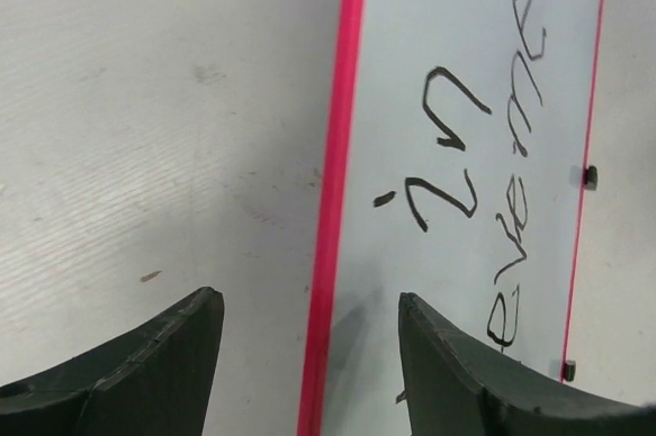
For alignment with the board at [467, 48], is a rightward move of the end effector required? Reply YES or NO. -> YES
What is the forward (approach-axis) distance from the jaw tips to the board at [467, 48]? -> approximately 4.2 inches
